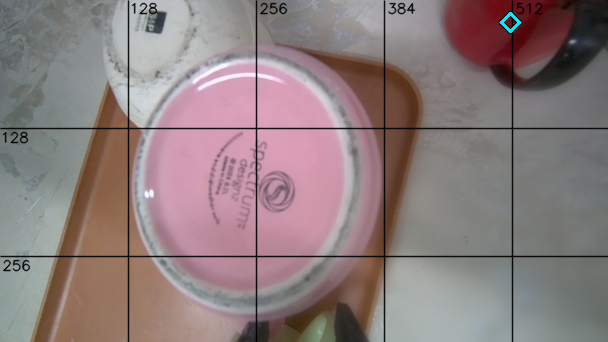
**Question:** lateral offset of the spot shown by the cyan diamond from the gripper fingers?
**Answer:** 11.8cm to the right, more or less.

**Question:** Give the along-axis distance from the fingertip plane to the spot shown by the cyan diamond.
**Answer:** 9.5cm ahead.

